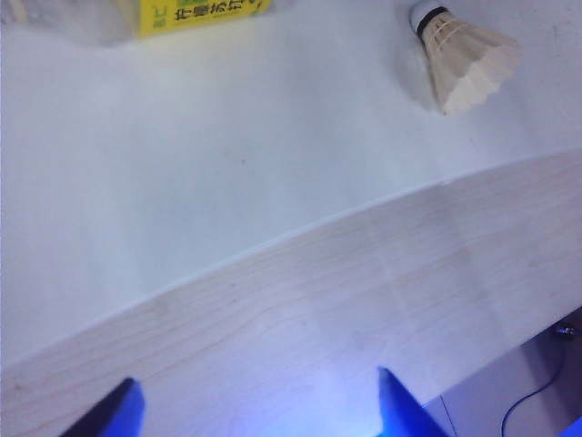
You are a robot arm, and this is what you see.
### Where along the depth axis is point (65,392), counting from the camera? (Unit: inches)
Close to 9.5 inches.

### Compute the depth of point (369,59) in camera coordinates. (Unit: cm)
It's 30.7 centimetres away.

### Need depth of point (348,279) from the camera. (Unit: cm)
Depth: 32.5 centimetres.

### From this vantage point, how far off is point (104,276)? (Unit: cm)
Around 21.2 centimetres.

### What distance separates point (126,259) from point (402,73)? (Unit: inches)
That's roughly 9.3 inches.

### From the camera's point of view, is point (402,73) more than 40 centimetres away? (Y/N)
N.

